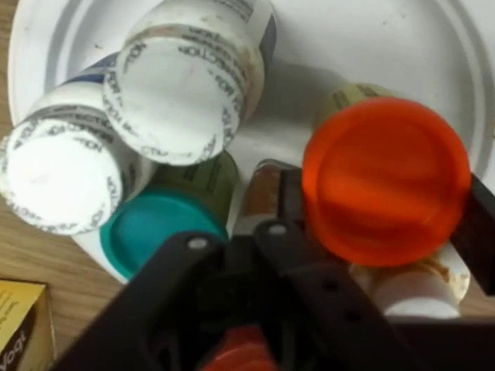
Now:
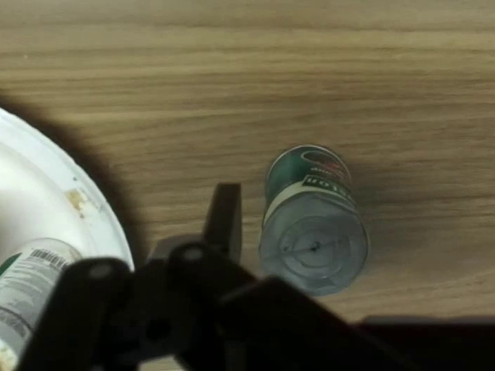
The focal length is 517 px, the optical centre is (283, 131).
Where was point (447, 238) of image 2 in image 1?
out of view
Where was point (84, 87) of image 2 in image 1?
out of view
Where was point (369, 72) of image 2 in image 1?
out of view
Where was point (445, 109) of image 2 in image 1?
out of view
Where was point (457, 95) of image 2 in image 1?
out of view
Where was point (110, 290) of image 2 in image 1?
on the gripper
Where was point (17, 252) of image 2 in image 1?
hidden
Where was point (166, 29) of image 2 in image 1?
out of view
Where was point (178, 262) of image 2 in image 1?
on the gripper
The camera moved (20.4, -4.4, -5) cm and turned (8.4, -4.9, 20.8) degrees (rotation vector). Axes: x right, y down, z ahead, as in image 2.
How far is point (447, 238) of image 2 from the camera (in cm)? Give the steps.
In image 1: out of view, so can't triangulate
Depth ~ 27.8 cm
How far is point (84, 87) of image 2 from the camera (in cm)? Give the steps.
In image 1: out of view, so can't triangulate
Depth ~ 25.4 cm
